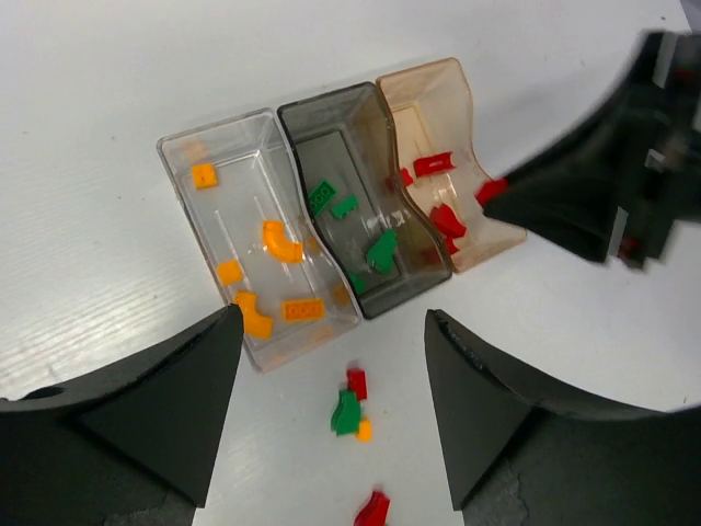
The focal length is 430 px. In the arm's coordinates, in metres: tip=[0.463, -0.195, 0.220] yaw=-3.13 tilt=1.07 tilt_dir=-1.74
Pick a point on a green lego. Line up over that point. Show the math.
Green lego: at (378, 256)
Going straight down, the gripper lands at: (264, 325)
Offset right in the image ~ 0.090 m
Offset up in the image ~ 0.059 m
Image right, in the arm's axes = (cos(yaw), sin(yaw)) = (cos(-3.13), sin(-3.13)) = (-1.000, -0.012)
Image up, in the arm's axes = (-sin(yaw), cos(yaw)) = (0.012, -1.000)
Move = offset right * image right + offset up * image up = 0.090 * (-1.000, -0.012) + 0.059 * (0.012, -1.000) = (-0.089, -0.060) m
New position = tip + move = (0.463, -0.195) + (-0.089, -0.060) = (0.374, -0.255) m
Distance to move = sqrt((-0.089)**2 + (-0.060)**2) = 0.107 m
Lined up to begin with (within 0.02 m)? 0.107 >= 0.02, so no
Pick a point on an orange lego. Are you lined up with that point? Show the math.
Orange lego: at (256, 323)
Going straight down, the gripper lands at: (264, 325)
Offset right in the image ~ -0.005 m
Offset up in the image ~ 0.002 m
Image right, in the arm's axes = (cos(yaw), sin(yaw)) = (cos(-3.13), sin(-3.13)) = (-1.000, -0.012)
Image up, in the arm's axes = (-sin(yaw), cos(yaw)) = (0.012, -1.000)
Move = offset right * image right + offset up * image up = -0.005 * (-1.000, -0.012) + 0.002 * (0.012, -1.000) = (0.005, -0.002) m
New position = tip + move = (0.463, -0.195) + (0.005, -0.002) = (0.468, -0.197) m
Distance to move = sqrt(0.005**2 + (-0.002)**2) = 0.005 m
Lined up (within 0.02 m)? 0.005 < 0.02, so yes
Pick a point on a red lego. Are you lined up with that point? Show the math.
Red lego: at (441, 216)
Going straight down, the gripper lands at: (264, 325)
Offset right in the image ~ 0.151 m
Offset up in the image ~ 0.100 m
Image right, in the arm's axes = (cos(yaw), sin(yaw)) = (cos(-3.13), sin(-3.13)) = (-1.000, -0.012)
Image up, in the arm's axes = (-sin(yaw), cos(yaw)) = (0.012, -1.000)
Move = offset right * image right + offset up * image up = 0.151 * (-1.000, -0.012) + 0.100 * (0.012, -1.000) = (-0.150, -0.102) m
New position = tip + move = (0.463, -0.195) + (-0.150, -0.102) = (0.313, -0.297) m
Distance to move = sqrt((-0.150)**2 + (-0.102)**2) = 0.181 m
Lined up (within 0.02 m)? 0.181 >= 0.02, so no
